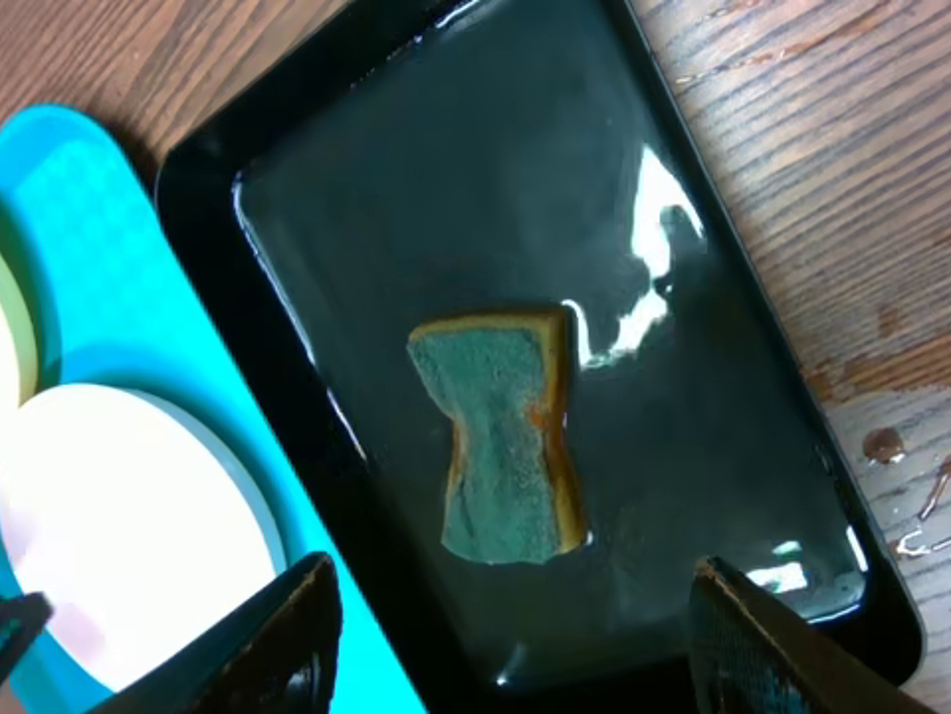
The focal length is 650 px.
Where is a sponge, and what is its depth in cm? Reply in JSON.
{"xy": [508, 437], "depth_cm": 23.6}
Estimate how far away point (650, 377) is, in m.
0.237
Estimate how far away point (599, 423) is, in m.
0.248
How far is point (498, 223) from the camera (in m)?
0.241
